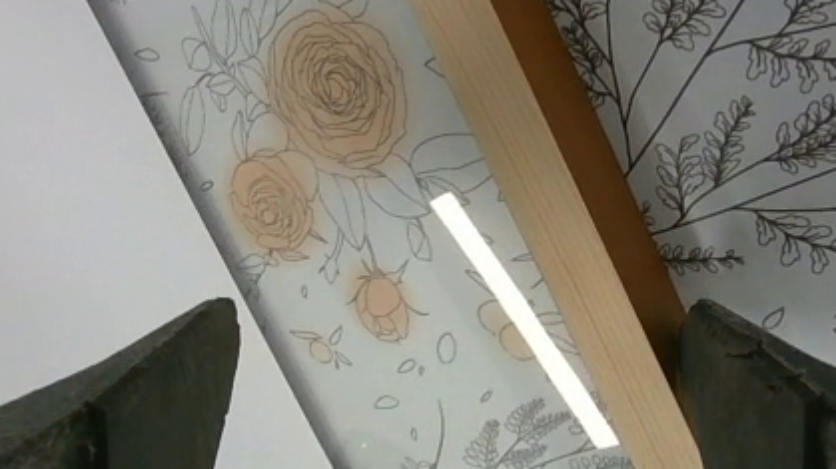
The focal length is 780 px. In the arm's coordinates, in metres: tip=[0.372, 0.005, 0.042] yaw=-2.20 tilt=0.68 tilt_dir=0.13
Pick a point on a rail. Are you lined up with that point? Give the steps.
Rail: at (509, 146)
Going straight down, the gripper lands at: (520, 258)
Error right in the picture ≈ 0.008 m
Error up in the picture ≈ 0.033 m
Picture right, in the arm's axes = (cos(yaw), sin(yaw)) = (cos(-2.20), sin(-2.20)) = (-0.589, -0.808)
Picture up, in the arm's axes = (-sin(yaw), cos(yaw)) = (0.808, -0.589)
Move = error right × picture right + error up × picture up = 0.008 × (-0.589, -0.808) + 0.033 × (0.808, -0.589) = (0.022, -0.026) m
New position = tip + move = (0.372, 0.005) + (0.022, -0.026) = (0.394, -0.021) m
Distance to move = √(0.022² + (-0.026)²) = 0.034 m
Lined up (within 0.02 m)? 0.034 ≥ 0.02, so no
